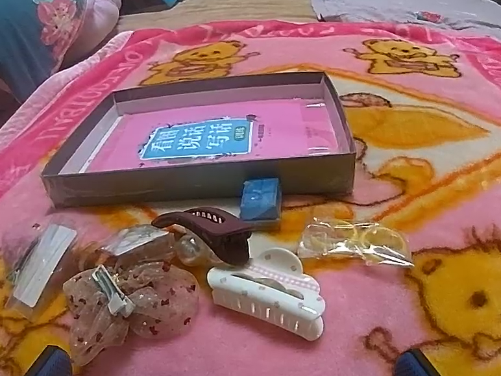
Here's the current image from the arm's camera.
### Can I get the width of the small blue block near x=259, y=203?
Width-wise, the small blue block near x=259, y=203 comes in at 32 mm.

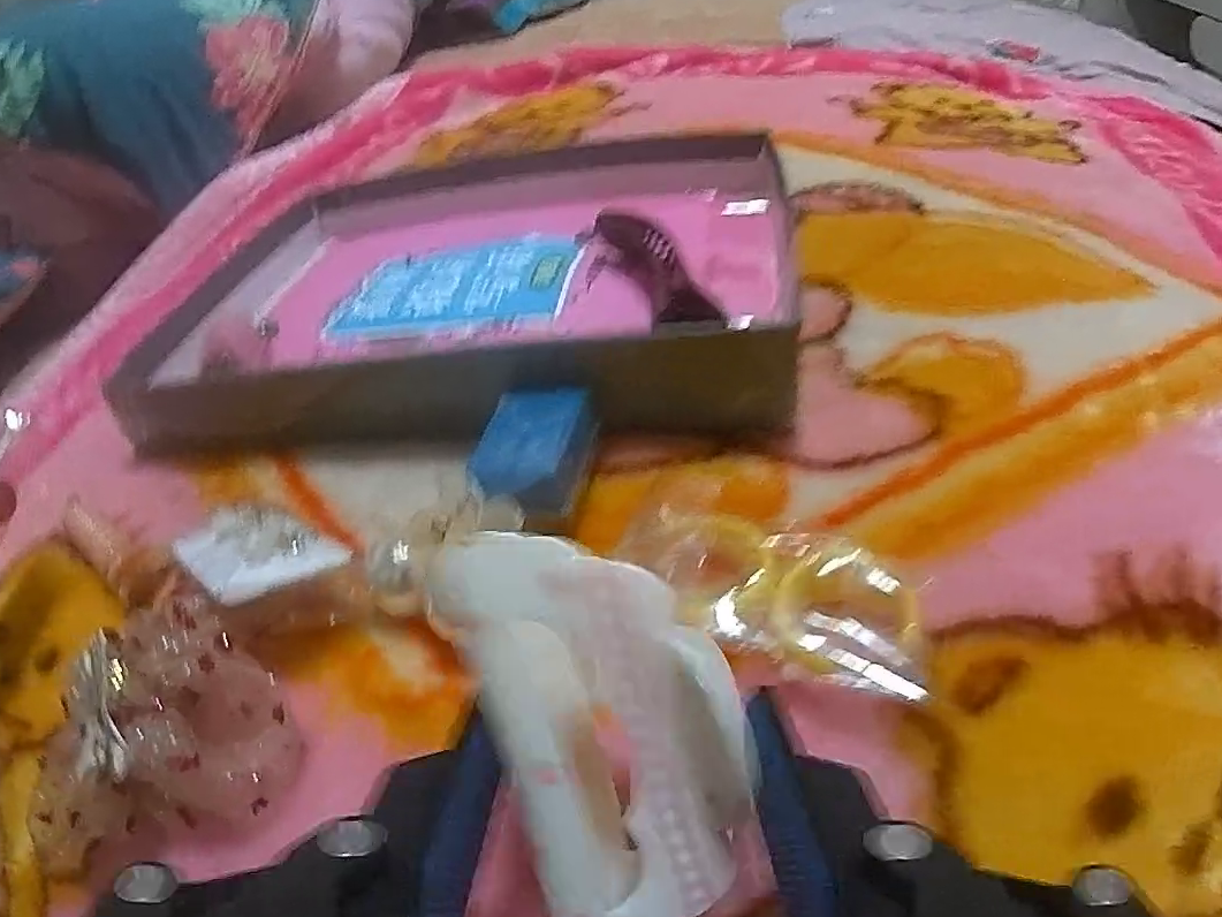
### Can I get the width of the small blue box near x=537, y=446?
Width-wise, the small blue box near x=537, y=446 comes in at 34 mm.

